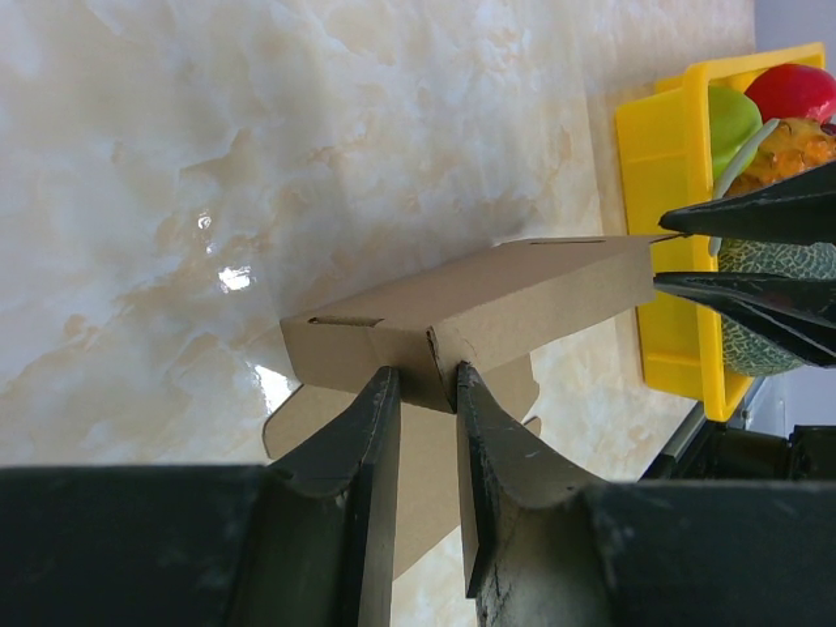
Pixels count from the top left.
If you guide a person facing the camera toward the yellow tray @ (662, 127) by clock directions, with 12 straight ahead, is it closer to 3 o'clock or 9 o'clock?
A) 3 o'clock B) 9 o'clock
B

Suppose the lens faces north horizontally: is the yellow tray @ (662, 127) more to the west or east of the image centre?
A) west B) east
B

